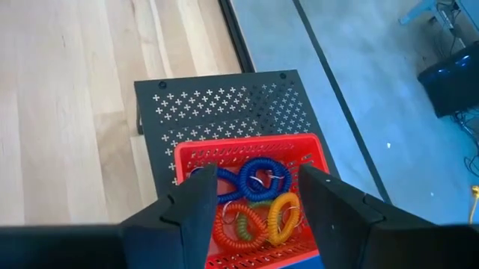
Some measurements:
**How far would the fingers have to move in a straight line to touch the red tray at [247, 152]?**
14.3 cm

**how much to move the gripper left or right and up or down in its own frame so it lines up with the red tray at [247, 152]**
left 0.2 cm, down 5.2 cm

